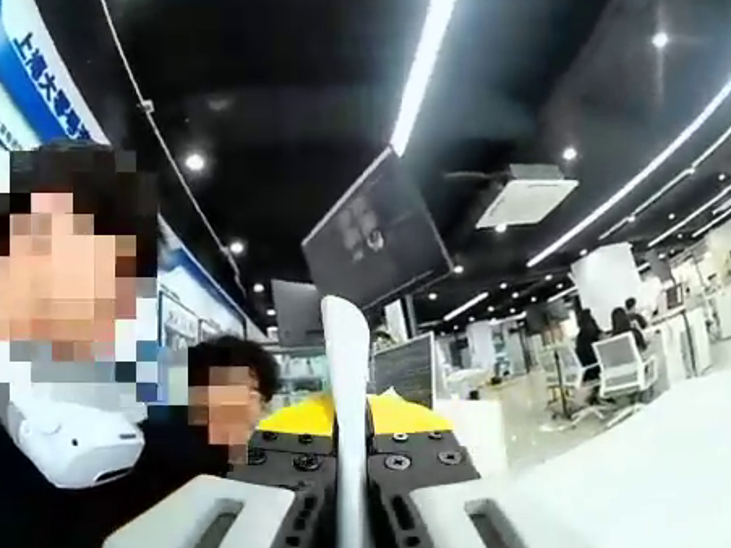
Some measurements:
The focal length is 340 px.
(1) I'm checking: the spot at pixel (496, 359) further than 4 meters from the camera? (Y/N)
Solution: Y.
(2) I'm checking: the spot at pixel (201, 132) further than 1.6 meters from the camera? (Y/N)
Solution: Y.
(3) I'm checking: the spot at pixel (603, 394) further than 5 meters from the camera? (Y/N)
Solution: N.
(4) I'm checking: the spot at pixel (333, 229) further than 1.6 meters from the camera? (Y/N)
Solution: N.
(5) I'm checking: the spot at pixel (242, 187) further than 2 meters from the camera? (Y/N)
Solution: Y.
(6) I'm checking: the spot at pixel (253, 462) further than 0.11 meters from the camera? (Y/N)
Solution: N.
